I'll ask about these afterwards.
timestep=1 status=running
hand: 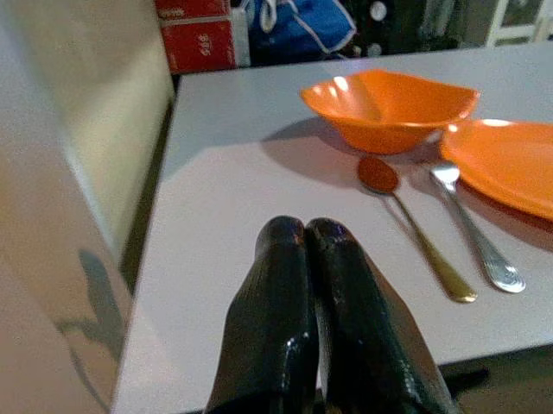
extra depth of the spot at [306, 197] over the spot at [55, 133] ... 6 centimetres
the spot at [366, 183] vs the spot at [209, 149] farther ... The spot at [209, 149]
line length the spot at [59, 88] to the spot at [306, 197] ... 24 centimetres
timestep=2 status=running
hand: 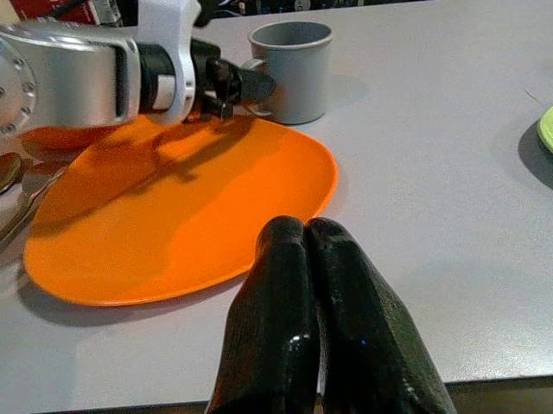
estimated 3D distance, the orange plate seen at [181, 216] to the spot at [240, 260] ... 7 centimetres
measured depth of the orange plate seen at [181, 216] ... 26 centimetres
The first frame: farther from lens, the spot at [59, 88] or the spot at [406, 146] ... The spot at [406, 146]
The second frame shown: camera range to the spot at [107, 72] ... 20 centimetres
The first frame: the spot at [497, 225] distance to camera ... 29 centimetres
